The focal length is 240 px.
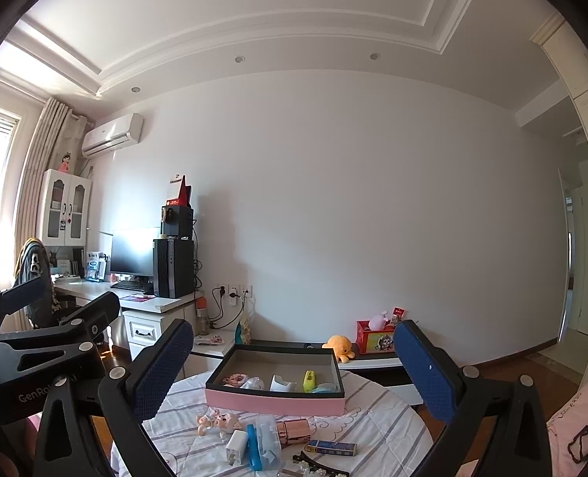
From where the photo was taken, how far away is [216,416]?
1.060 ft

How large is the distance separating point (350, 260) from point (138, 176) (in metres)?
1.91

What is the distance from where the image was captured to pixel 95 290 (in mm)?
1287

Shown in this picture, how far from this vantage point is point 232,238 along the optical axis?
1647mm

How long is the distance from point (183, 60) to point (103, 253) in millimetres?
1865

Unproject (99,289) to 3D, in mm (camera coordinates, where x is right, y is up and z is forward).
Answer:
(-1464, -357, 1339)

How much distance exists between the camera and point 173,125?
5.867 ft

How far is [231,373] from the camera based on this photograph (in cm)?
52.7

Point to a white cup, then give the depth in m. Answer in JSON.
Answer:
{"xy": [283, 383], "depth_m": 0.438}

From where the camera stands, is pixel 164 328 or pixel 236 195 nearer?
pixel 164 328

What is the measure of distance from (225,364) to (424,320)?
1533 millimetres

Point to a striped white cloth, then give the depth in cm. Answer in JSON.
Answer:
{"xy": [374, 423], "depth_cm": 33.3}

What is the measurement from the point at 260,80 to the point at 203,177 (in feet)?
3.27

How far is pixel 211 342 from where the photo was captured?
1305 millimetres

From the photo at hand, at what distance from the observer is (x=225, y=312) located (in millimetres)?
1584

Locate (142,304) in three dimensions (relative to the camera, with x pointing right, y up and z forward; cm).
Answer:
(-84.3, -35.7, 111.0)

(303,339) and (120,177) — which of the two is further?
(120,177)

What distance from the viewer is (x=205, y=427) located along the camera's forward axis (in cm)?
30.4

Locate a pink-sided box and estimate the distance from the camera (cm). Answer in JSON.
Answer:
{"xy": [275, 402], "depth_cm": 38.2}

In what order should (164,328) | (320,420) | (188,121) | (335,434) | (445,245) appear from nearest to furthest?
(335,434) → (320,420) → (164,328) → (445,245) → (188,121)

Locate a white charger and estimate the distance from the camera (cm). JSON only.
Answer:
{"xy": [236, 452], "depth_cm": 23.5}

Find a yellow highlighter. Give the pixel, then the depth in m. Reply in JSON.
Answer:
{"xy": [309, 380], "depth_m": 0.493}

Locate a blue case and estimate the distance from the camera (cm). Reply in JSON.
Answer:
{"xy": [263, 441], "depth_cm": 25.5}
